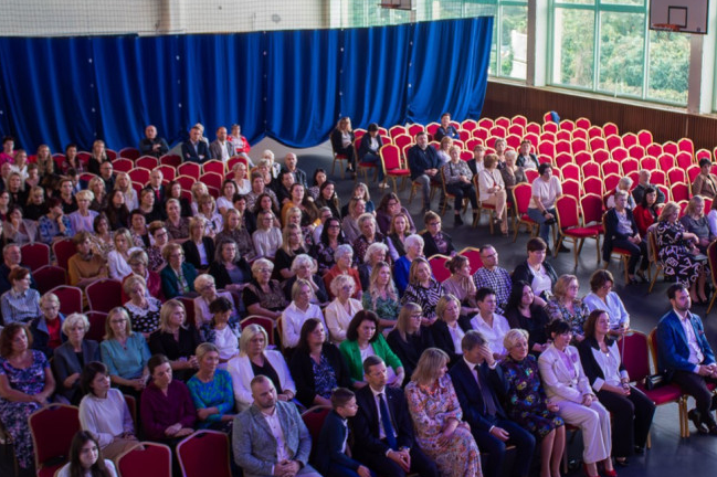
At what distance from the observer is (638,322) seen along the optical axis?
9.10m

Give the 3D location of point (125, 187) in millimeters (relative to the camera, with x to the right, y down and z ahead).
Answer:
(-2358, -526, 10238)

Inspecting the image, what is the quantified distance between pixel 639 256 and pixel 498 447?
4741 mm

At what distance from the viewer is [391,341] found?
273 inches

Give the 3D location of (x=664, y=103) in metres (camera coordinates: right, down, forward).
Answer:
(5.12, -2.26, 16.16)

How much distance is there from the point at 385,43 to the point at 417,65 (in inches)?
34.2

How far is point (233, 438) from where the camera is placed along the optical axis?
5615mm

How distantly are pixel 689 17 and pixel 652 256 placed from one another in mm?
6012

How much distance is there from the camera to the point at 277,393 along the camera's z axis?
6301 millimetres

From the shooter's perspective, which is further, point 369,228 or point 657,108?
point 657,108

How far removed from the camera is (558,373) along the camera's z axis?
6476mm

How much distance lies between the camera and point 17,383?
6.51m

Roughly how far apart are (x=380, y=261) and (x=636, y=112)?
970 cm

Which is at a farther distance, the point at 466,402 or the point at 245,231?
the point at 245,231

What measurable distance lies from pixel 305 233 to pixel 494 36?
11.7 metres

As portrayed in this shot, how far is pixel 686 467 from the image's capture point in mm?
6471

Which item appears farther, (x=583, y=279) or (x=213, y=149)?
(x=213, y=149)

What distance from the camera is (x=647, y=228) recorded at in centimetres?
1033

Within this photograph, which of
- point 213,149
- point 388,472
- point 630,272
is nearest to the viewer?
point 388,472

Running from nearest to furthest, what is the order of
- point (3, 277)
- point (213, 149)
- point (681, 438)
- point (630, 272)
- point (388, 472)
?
1. point (388, 472)
2. point (681, 438)
3. point (3, 277)
4. point (630, 272)
5. point (213, 149)

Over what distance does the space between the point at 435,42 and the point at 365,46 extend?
5.24 feet

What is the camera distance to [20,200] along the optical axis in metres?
10.6

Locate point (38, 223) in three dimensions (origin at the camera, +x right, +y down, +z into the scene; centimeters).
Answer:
(-308, -15, 980)
